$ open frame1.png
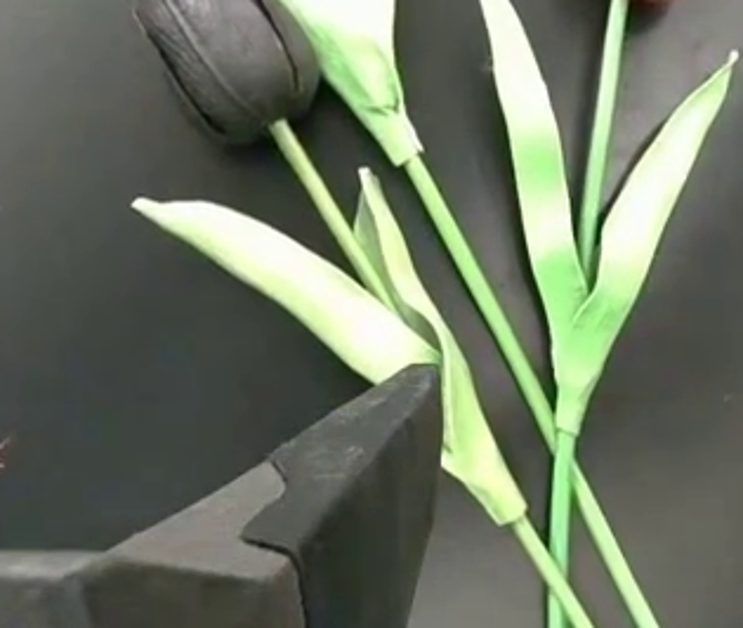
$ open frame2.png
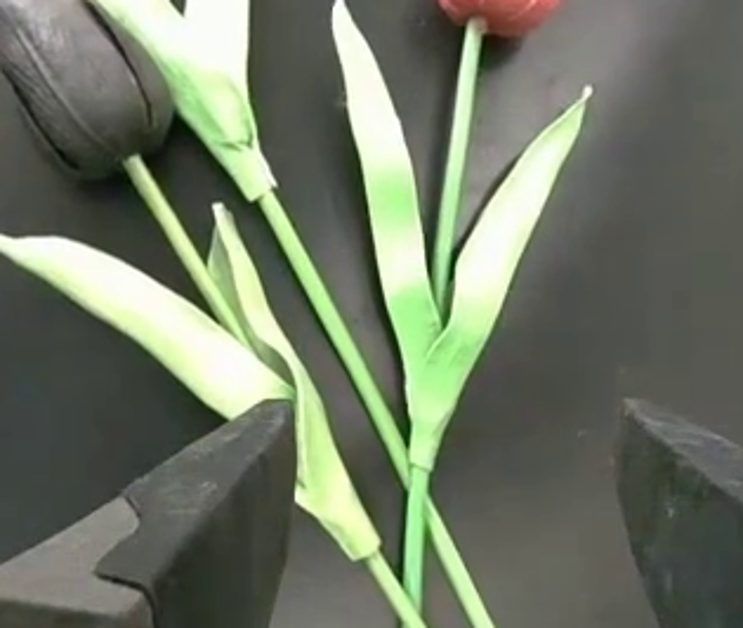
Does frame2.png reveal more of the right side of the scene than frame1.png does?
yes
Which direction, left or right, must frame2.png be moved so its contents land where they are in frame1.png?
right
